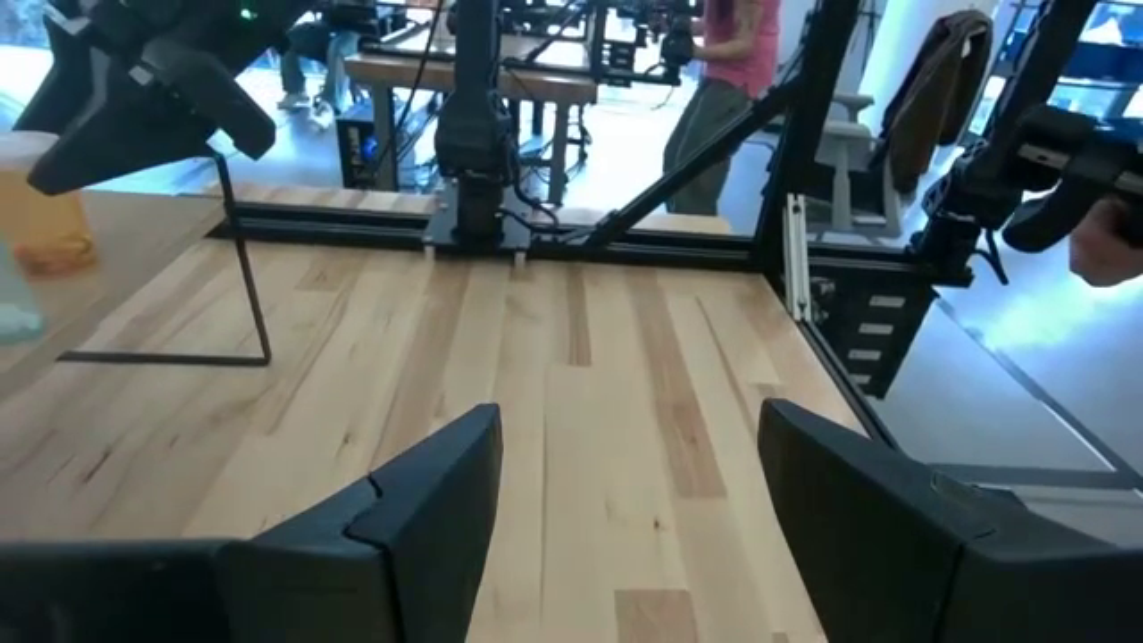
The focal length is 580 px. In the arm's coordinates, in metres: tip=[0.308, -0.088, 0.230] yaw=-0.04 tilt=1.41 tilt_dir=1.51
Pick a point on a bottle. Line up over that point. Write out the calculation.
Bottle: at (45, 231)
Going straight down, the gripper lands: below the image
Offset right in the image ≈ -0.275 m
Offset up in the image ≈ 0.191 m
Image right, in the arm's axes = (cos(yaw), sin(yaw)) = (cos(-0.04), sin(-0.04)) = (0.999, -0.040)
Image up, in the arm's axes = (-sin(yaw), cos(yaw)) = (0.040, 0.999)
Move = offset right × image right + offset up × image up = -0.275 × (0.999, -0.040) + 0.191 × (0.040, 0.999) = (-0.267, 0.202) m
Target = tip + move = (0.308, -0.088) + (-0.267, 0.202) = (0.041, 0.114) m
Length of the move = √((-0.267)² + 0.202²) = 0.335 m
Lined up before moving (within 0.02 m)? 0.335 ≥ 0.02, so no
